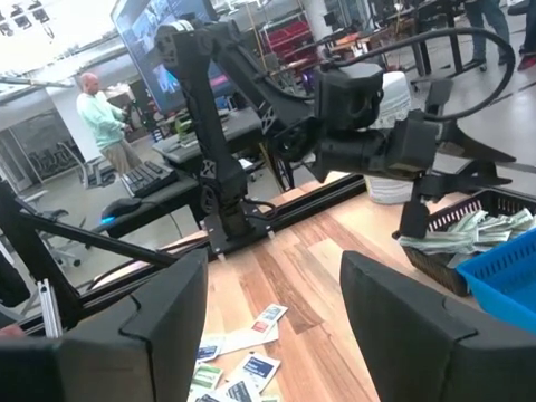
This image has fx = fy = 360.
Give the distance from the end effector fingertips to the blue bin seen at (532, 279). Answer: 16.4 inches.
